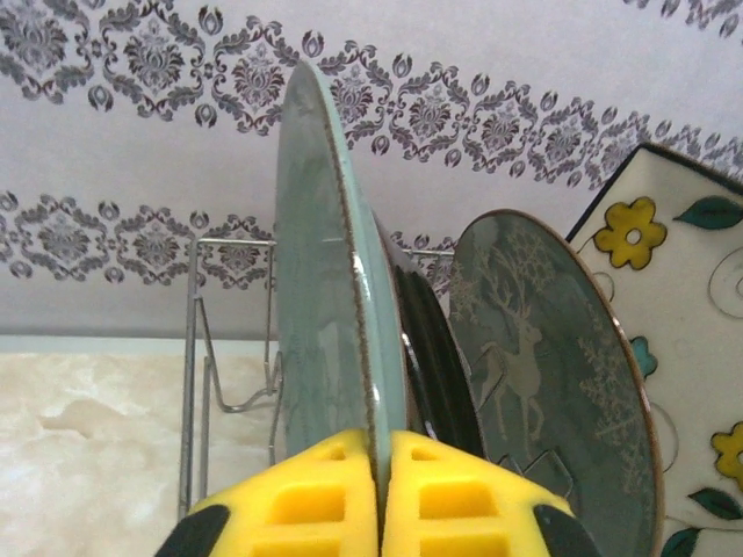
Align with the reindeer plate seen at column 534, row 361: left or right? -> Right.
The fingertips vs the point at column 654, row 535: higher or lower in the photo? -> Higher.
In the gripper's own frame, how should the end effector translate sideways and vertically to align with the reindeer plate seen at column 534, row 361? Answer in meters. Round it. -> 0.10 meters to the right, then 0.09 meters down.
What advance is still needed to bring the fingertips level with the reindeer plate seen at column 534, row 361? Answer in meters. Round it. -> 0.16 meters.
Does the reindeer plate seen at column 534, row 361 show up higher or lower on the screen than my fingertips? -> Higher.
